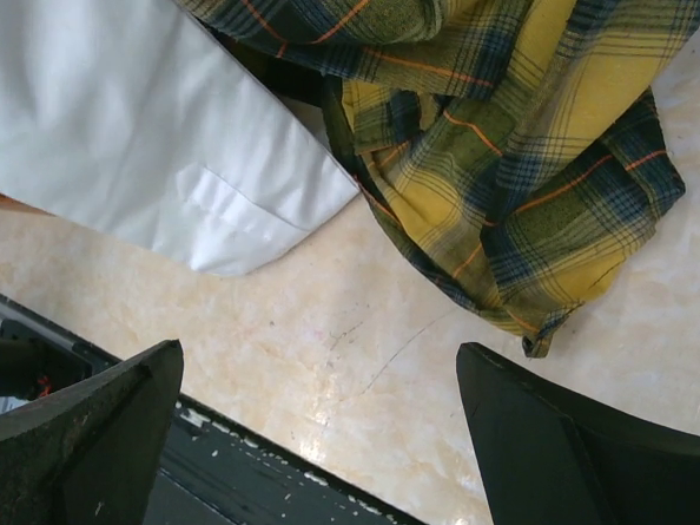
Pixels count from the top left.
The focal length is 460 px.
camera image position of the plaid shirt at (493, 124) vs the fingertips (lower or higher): higher
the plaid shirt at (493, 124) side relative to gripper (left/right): right
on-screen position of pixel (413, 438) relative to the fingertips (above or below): below
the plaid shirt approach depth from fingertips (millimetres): 159
